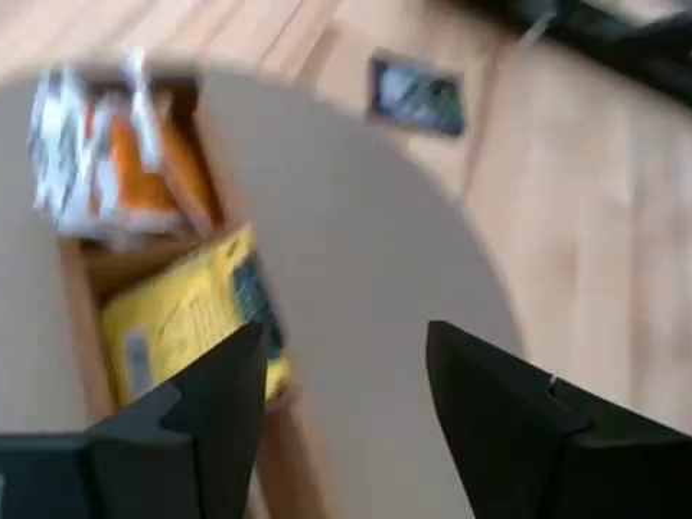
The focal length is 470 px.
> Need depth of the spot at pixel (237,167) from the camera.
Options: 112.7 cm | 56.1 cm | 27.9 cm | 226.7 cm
27.9 cm
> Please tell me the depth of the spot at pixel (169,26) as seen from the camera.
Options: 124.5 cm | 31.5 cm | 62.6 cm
31.5 cm
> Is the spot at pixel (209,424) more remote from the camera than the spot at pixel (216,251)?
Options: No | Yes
No
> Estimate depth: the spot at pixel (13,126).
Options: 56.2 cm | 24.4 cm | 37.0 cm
24.4 cm
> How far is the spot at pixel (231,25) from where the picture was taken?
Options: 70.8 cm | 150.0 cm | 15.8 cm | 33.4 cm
33.4 cm
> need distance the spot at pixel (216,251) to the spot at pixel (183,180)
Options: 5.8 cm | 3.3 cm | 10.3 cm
3.3 cm
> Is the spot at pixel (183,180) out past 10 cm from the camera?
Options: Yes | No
Yes
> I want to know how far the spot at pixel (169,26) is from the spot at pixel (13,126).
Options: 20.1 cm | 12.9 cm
12.9 cm
